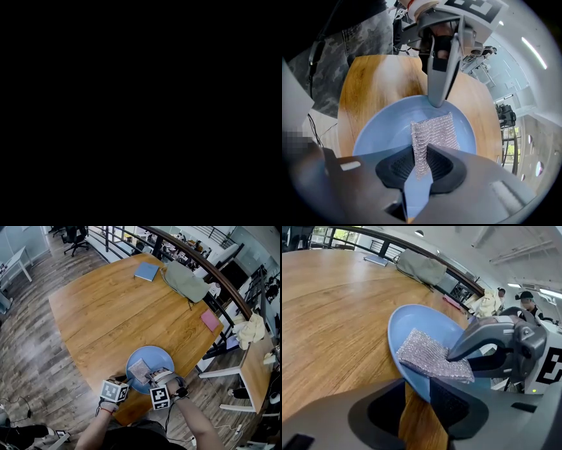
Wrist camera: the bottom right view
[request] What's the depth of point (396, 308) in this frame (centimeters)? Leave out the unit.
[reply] 23.8
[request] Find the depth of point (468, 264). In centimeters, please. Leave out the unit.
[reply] 400.3
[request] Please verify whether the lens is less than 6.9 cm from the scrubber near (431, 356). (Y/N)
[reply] N.
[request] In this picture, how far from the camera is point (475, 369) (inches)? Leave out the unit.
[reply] 5.7
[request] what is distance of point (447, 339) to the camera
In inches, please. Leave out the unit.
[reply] 9.9
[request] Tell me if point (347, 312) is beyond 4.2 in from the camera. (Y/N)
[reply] Y.
